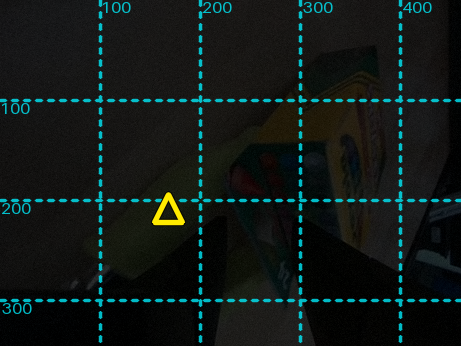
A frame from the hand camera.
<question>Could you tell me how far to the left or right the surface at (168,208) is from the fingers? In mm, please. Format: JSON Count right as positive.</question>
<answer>{"right_mm": -29}</answer>
